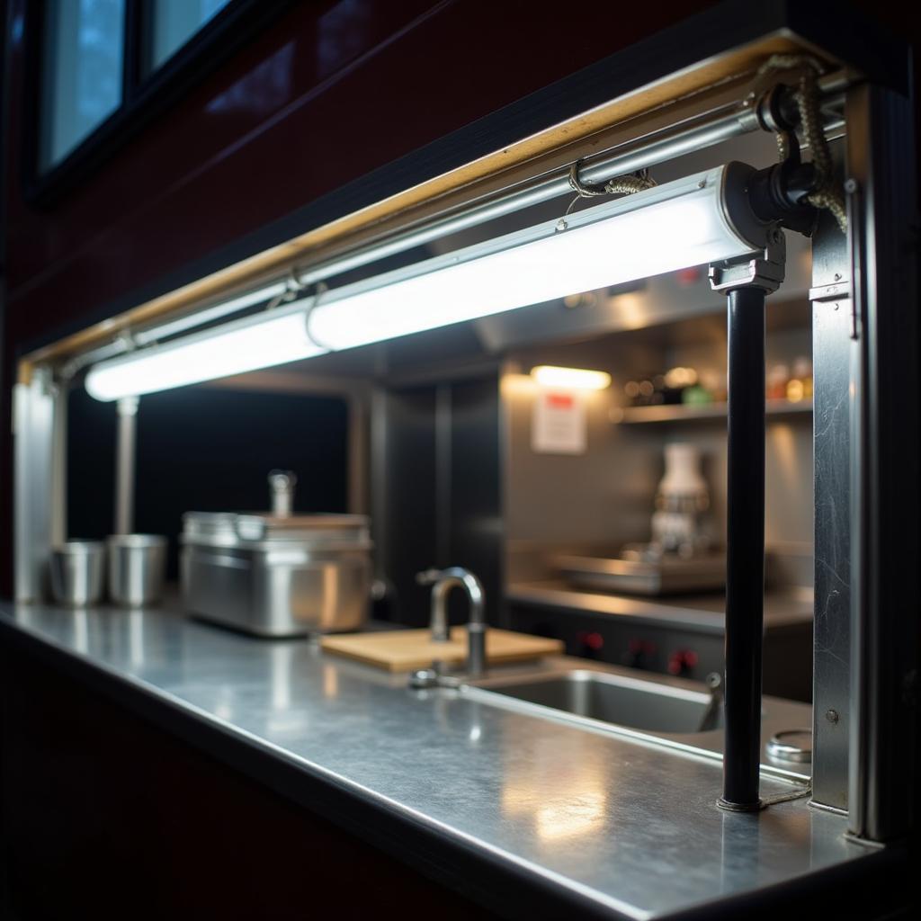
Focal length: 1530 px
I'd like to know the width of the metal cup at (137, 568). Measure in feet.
0.3 ft
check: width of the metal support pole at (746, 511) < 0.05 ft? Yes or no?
No
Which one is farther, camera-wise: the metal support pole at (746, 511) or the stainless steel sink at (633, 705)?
The stainless steel sink
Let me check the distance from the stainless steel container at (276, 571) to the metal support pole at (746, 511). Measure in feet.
3.5 ft
